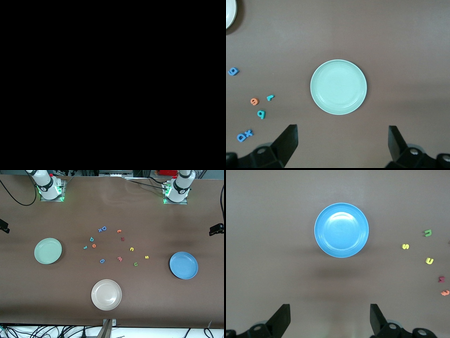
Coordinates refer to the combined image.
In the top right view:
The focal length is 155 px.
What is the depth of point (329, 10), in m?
0.531
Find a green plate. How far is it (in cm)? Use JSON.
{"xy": [338, 87], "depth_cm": 55.9}
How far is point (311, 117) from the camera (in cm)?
58.4
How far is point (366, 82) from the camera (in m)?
0.559
